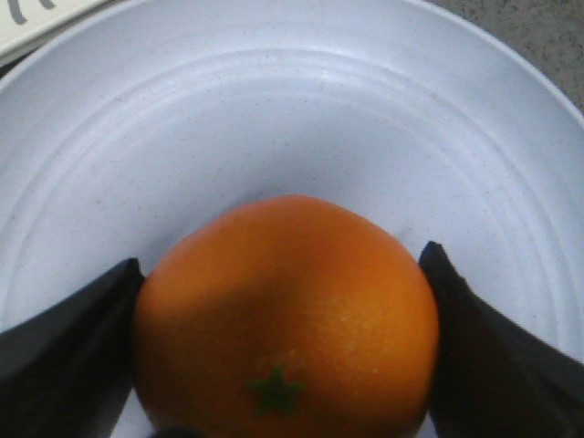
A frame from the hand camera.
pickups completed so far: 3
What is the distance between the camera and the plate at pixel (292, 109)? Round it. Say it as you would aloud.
Seventeen centimetres
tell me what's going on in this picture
an orange citrus fruit with a small green star-shaped stem end sits between two dark gripper fingers. behind it is a pale round plate on a speckled grey surface. part of a cream object with dark markings shows in the top left corner.
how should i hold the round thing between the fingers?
gently, without squeezing too hard
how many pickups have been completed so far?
3 pickups have been completed so far.
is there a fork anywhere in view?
no, there's no fork in view.
